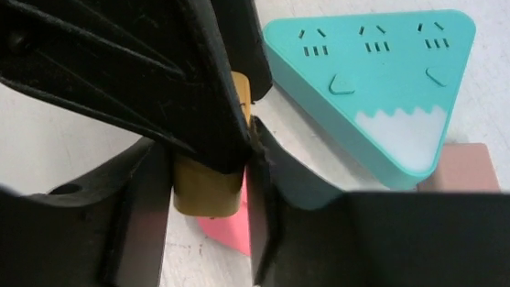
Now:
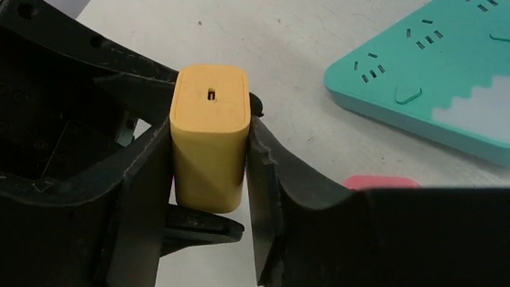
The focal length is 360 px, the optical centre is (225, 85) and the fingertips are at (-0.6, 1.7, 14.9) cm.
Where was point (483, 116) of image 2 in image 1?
[396, 138]
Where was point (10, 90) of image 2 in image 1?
out of view
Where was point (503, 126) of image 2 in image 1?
[408, 152]
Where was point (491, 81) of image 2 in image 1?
[413, 110]
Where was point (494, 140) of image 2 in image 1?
[397, 161]
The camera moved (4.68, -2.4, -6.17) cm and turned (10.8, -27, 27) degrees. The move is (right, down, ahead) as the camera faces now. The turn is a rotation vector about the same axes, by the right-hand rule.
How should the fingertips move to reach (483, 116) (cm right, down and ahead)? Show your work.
In image 1: (396, 138)
Lens distortion: small
Without the rotation = (396, 138) rotated by (-10.8, 27, -27) degrees = (729, 68)
Shift in x = 729 − 483 = 246 px
Pixels from centre = 729 − 225 = 504 px
Depth = (focal length × move right − pixels from centre × move ahead) / shift = (360 × 4.68 − 504 × (-6.17)) / 246 = (1684.8 − (-3109.68)) / 246 = 4794.48 / 246 = 19.5 cm
Right of the camera ≈ 14.2 cm
Down from the camera ≈ 1.7 cm
Offset = (right, down, depth) − fingertips = (14.2, 1.7, 19.5) − (-0.6, 1.7, 14.9) = (14.8, 0.0, 4.6) cm
Between the fingers? no
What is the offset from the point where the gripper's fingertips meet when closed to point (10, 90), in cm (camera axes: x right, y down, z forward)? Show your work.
In image 1: out of view, so can't triangulate
Estimated depth ≈ 15.5 cm
Right of the camera = (x − centre x) × depth / focal length = (10 − 225) × 15.5 / 360 = -9.3 cm
Down from the camera = (y − centre y) × depth / focal length = (90 − 85) × 15.5 / 360 = 0.2 cm
Offset = (right, down, depth) − fingertips = (-9.3, 0.2, 15.5) − (-0.6, 1.7, 14.9) = (-8.7, -1.5, 0.6) cm
Between the fingers? no
